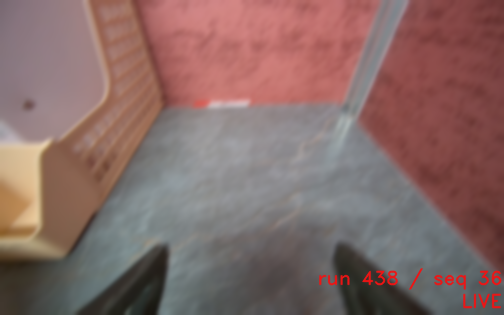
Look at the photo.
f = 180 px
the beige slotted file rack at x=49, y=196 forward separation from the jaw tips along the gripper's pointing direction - 2.6 inches
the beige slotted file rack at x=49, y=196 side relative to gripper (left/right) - Left
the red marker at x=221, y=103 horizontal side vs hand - Left
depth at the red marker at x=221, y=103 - 17.3 inches
